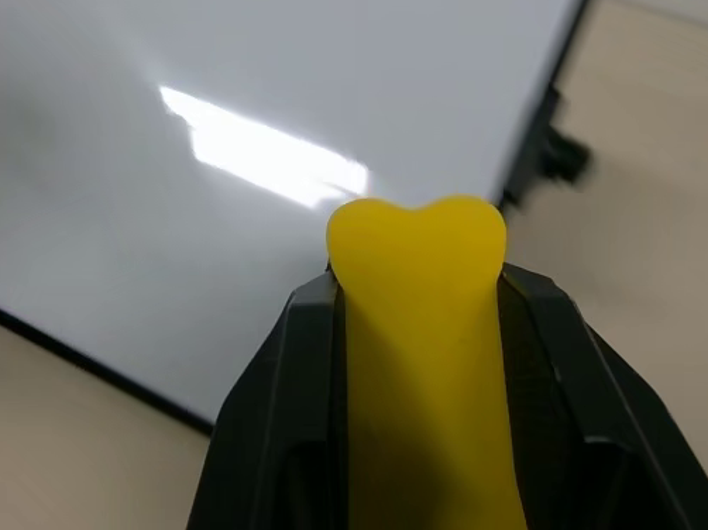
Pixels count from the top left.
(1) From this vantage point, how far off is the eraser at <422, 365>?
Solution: Roughly 3.5 inches.
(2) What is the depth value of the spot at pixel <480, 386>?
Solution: Roughly 3.5 inches.
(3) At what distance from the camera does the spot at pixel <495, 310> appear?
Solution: Roughly 3.6 inches.
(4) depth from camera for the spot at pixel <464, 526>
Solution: Roughly 3.2 inches.
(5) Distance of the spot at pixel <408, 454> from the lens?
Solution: Roughly 3.4 inches.
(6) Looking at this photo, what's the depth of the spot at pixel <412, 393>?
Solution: Roughly 3.5 inches.
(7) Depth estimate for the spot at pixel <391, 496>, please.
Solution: Roughly 3.3 inches.
